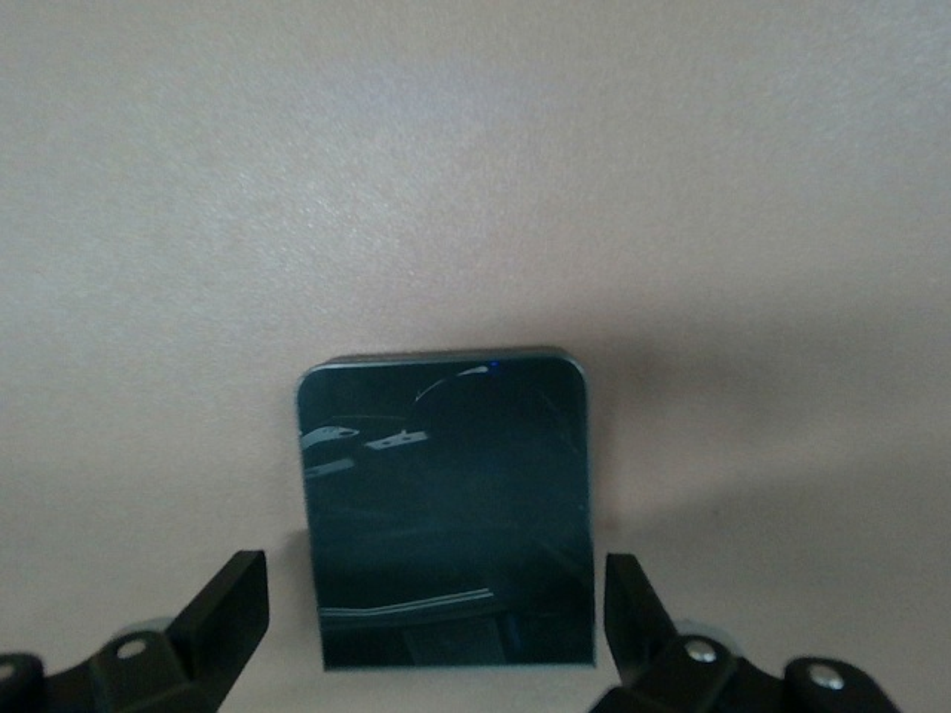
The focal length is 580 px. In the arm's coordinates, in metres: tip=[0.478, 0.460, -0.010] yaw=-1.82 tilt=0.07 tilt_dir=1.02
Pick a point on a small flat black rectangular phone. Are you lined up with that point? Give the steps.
Small flat black rectangular phone: at (445, 511)
Spot straight below the gripper: (441, 568)
Gap right in the image ≈ 0.004 m
Gap up in the image ≈ 0.023 m
Image right, in the arm's axes = (cos(yaw), sin(yaw)) = (cos(-1.82), sin(-1.82)) = (-0.247, -0.969)
Image up, in the arm's axes = (-sin(yaw), cos(yaw)) = (0.969, -0.247)
Move = gap right * image right + gap up * image up = 0.004 * (-0.247, -0.969) + 0.023 * (0.969, -0.247) = (0.021, -0.010) m
New position = tip + move = (0.478, 0.460) + (0.021, -0.010) = (0.499, 0.450) m
Distance to move = sqrt(0.021^2 + (-0.010)^2) = 0.023 m
Lined up (within 0.02 m)? 0.023 >= 0.02, so no
